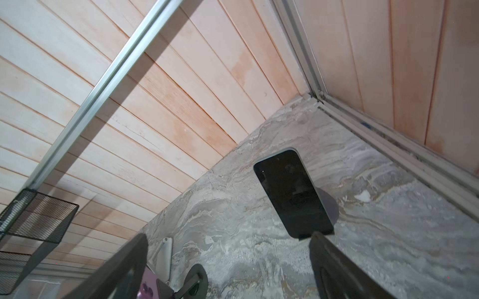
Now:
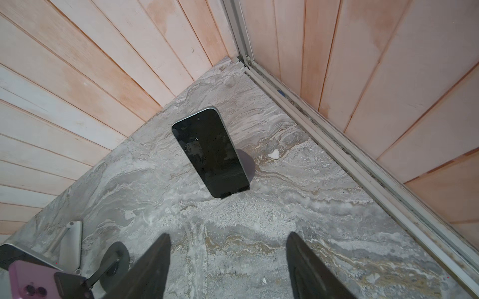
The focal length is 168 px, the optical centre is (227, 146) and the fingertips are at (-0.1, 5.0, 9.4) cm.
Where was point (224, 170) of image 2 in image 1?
[302, 207]
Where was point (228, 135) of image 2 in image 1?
[307, 173]
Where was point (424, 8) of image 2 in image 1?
out of view
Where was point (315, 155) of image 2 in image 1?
[428, 202]
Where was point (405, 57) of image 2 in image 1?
out of view
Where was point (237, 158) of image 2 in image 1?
[317, 197]
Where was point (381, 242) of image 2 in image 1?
out of view
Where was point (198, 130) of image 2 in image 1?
[277, 167]
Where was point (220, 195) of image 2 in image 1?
[299, 235]
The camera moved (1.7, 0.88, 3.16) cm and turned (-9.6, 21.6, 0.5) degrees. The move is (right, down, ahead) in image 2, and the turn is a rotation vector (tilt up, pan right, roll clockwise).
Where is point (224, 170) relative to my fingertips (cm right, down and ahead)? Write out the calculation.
Same point in image 1: (302, 207)
Lens distortion: small
With the camera's turn undone = (302, 207) rotated by (9.6, -21.6, -0.5) degrees = (233, 172)
Parallax in x = 233 − 224 = 9 px, too small to triangulate
Depth by eye ≈ 26.6 cm
Right of the camera ≈ -0.6 cm
Down from the camera ≈ 3.6 cm
From the fingertips = (right, down, depth) − fingertips = (-0.6, 3.6, 26.6) − (-0.1, 5.0, 9.4) = (-0.5, -1.4, 17.2) cm
Between the fingers? no
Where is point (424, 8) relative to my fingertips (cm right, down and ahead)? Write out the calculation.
Same point in image 1: out of view, so can't triangulate
Depth by eye ≈ 14.2 cm
Right of the camera ≈ 16.7 cm
Down from the camera ≈ -10.9 cm
From the fingertips = (right, down, depth) − fingertips = (16.7, -10.9, 14.2) − (-0.1, 5.0, 9.4) = (16.8, -15.9, 4.8) cm
Between the fingers? no
